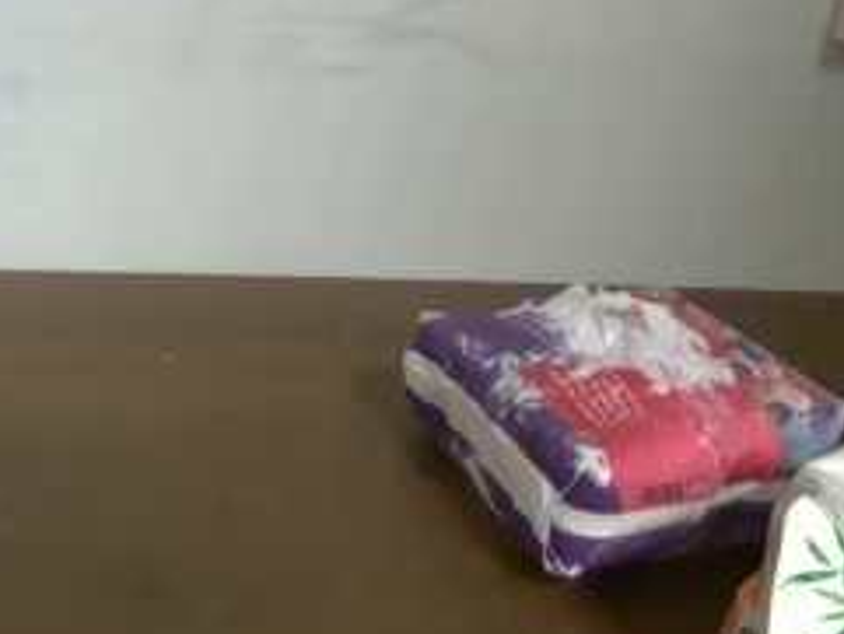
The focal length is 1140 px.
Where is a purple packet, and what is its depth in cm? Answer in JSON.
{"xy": [625, 422], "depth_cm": 38.6}
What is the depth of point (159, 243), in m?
0.624
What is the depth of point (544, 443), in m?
0.384
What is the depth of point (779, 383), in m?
0.421
